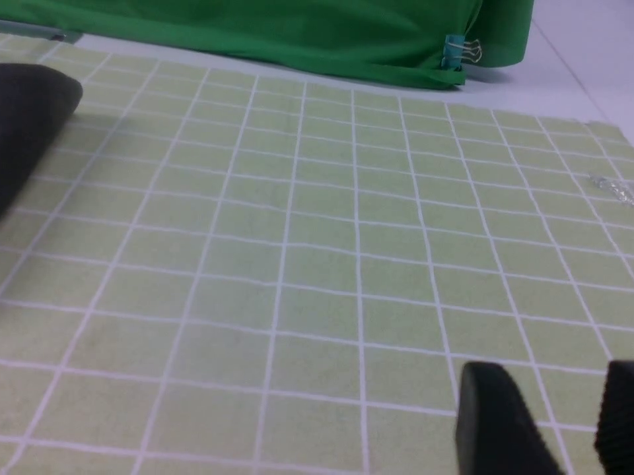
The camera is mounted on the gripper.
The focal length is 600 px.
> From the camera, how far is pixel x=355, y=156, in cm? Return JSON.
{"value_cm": 50.4}
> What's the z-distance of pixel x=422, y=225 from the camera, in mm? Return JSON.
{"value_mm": 433}
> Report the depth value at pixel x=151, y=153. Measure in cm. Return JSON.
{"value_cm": 46.2}
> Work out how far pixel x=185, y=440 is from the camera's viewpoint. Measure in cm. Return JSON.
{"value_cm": 26.8}
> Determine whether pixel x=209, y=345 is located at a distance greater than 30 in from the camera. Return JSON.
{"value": false}
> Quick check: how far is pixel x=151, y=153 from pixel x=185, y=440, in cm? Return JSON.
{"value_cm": 25.6}
